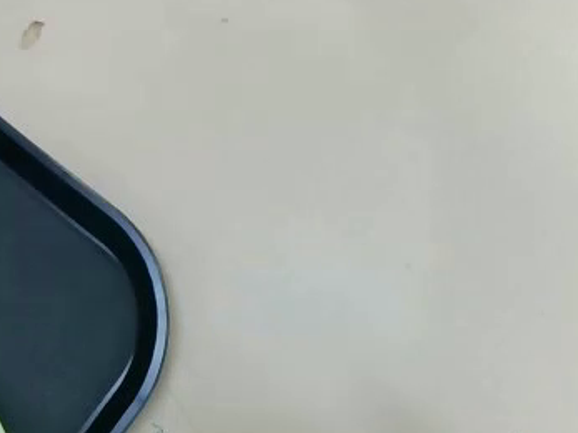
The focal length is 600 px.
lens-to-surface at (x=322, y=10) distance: 29.4 cm
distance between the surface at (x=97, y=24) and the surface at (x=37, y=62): 3.5 cm
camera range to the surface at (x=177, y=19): 28.7 cm
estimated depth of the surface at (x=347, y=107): 28.0 cm
